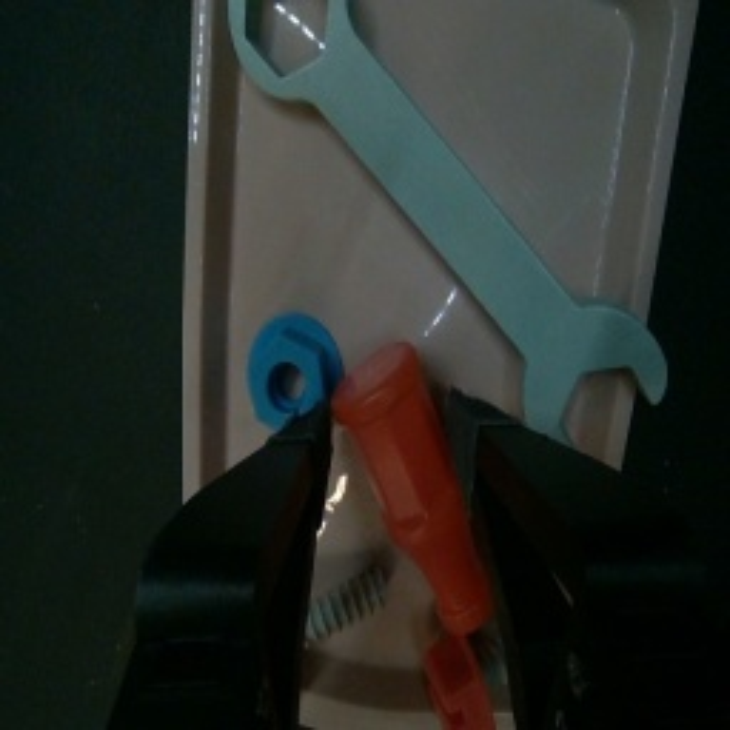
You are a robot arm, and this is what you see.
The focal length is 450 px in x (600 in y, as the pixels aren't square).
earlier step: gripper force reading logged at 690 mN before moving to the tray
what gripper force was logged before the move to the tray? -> 690 mN
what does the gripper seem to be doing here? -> it seems to be picking up a red tool handle from the tray, or putting it down there.
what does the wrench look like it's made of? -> it looks like it's made of plastic.
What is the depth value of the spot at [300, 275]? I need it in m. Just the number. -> 0.12
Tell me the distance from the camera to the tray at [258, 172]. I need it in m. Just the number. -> 0.12
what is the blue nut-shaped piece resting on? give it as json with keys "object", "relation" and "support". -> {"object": "blue nut-shaped piece", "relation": "on", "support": "tray"}
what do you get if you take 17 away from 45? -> 45 minus 17 is 28.
